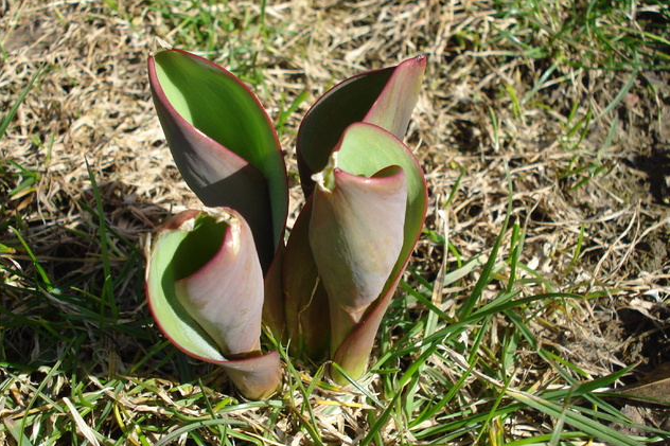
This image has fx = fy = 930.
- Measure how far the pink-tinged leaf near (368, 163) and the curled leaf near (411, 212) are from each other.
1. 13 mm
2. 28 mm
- 2
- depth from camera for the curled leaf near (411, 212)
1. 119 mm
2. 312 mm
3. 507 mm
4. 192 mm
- 2
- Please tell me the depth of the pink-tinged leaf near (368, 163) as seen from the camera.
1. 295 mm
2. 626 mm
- 1
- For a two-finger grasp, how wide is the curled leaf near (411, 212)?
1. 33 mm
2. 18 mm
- 1
